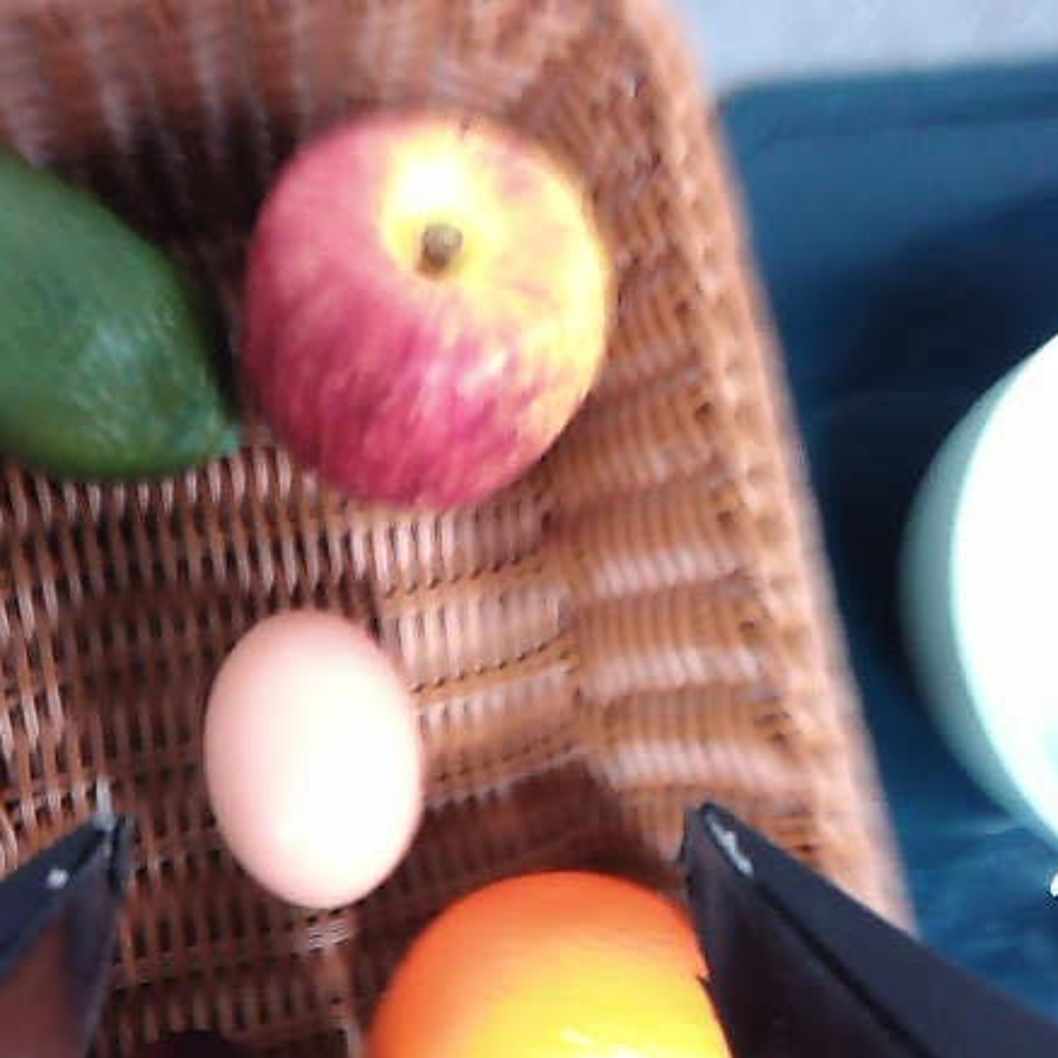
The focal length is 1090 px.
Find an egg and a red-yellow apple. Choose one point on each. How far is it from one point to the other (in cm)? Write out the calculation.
Egg: at (315, 754), depth ~ 20.9 cm
Red-yellow apple: at (426, 266), depth ~ 19.0 cm
Offset in the image plane ~ 9.0 cm
Depth offset = 20.9 - 19.0 = 1.9 cm
Straight-line distance = sqrt(offset in the image plane**2 + depth offset**2) = sqrt(9.0**2 + 1.9**2) = 9.2 cm
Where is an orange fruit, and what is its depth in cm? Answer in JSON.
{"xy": [544, 1027], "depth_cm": 19.3}
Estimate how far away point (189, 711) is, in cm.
24.5
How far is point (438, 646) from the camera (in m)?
0.256
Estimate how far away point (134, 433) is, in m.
0.208
